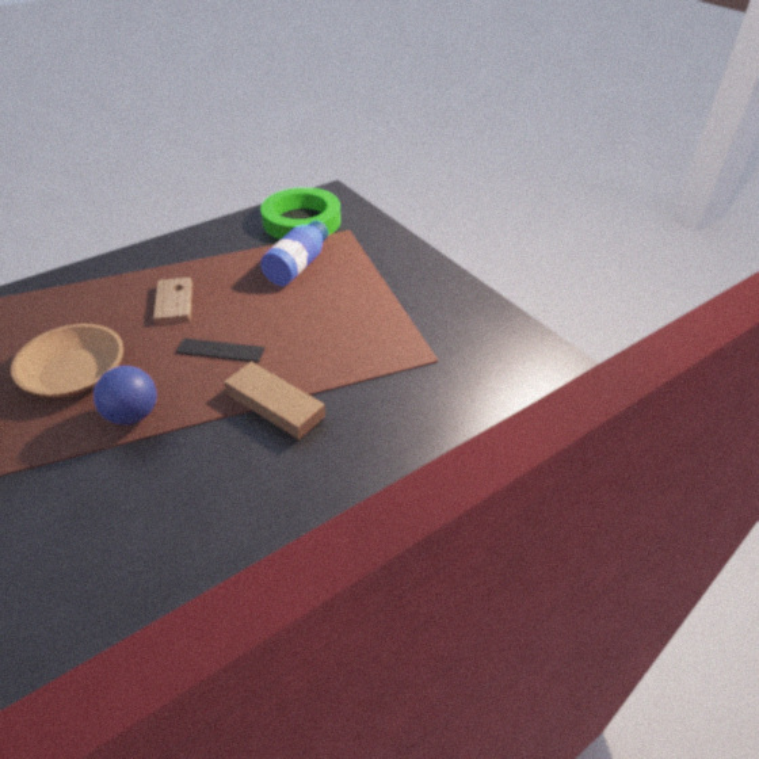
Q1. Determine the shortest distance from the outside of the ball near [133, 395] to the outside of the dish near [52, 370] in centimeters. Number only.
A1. 2

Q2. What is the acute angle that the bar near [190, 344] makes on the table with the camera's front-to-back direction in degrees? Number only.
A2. 82

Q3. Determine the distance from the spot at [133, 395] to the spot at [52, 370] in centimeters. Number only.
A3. 15

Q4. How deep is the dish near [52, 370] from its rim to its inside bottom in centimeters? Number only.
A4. 2

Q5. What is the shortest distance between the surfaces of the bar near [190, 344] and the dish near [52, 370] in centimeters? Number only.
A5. 5

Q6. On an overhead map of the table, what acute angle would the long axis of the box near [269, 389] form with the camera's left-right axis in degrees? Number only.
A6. 37

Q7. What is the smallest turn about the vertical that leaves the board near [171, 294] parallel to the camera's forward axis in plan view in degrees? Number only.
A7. 11

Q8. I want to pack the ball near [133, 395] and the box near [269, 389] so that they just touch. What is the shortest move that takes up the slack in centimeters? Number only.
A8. 7

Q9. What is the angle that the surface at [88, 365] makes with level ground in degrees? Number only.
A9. 0

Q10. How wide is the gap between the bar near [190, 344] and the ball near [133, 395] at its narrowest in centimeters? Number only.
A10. 7

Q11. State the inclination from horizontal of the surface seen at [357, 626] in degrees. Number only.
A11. 90

